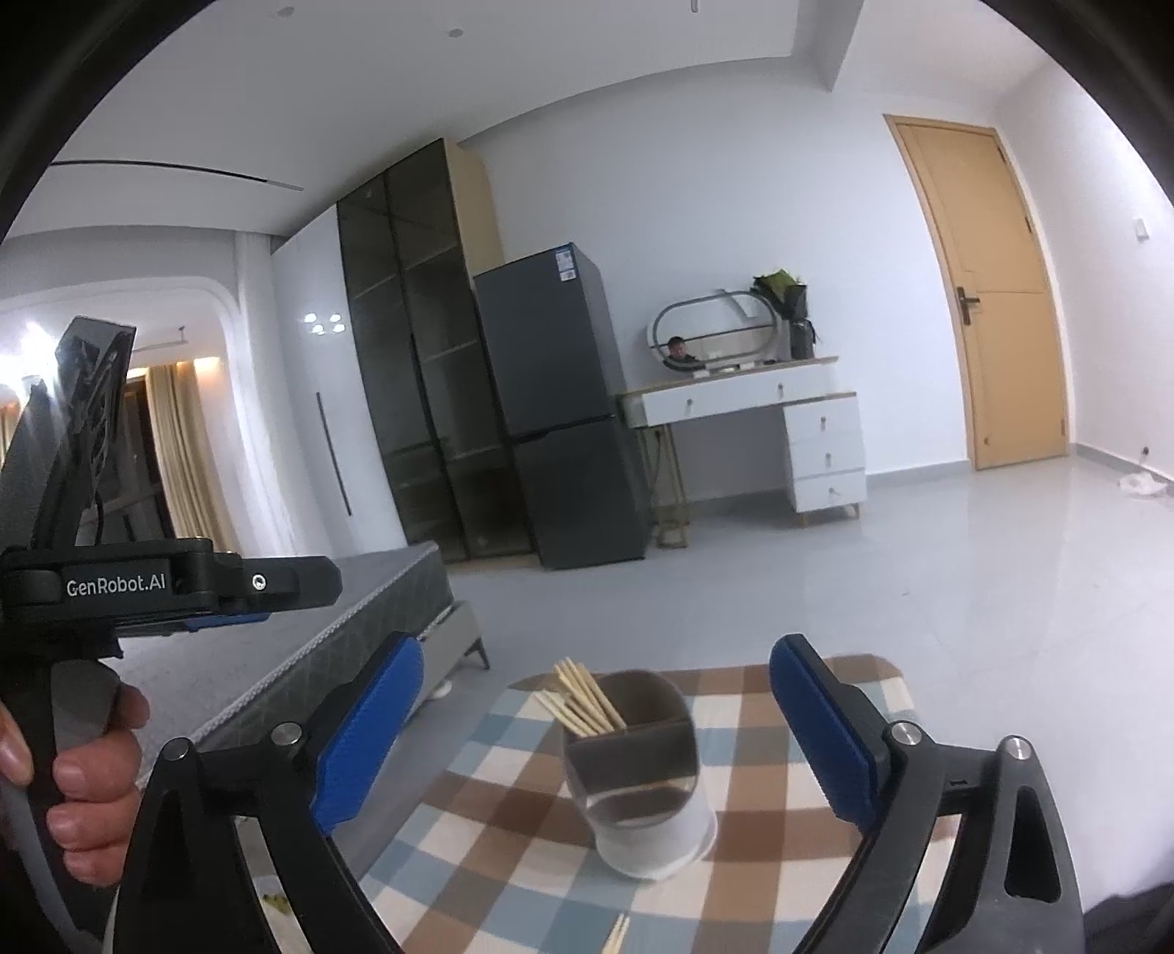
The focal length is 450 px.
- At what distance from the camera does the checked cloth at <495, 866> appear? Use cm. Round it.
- 35 cm
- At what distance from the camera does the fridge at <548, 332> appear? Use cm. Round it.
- 179 cm
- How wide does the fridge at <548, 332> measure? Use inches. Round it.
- 20 in
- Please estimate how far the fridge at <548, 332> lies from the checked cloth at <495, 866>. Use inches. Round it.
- 72 in
